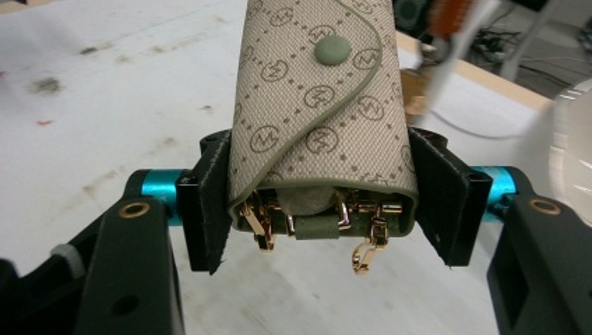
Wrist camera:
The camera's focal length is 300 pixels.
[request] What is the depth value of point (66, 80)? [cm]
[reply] Around 29.8 cm.
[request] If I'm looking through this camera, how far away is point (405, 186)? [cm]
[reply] The depth is 8.9 cm.
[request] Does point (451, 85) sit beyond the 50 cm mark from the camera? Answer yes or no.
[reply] No.
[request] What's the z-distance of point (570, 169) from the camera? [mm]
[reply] That's 212 mm.
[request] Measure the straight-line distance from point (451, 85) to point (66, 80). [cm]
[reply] Roughly 40.0 cm.
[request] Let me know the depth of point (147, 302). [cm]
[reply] Around 4.9 cm.
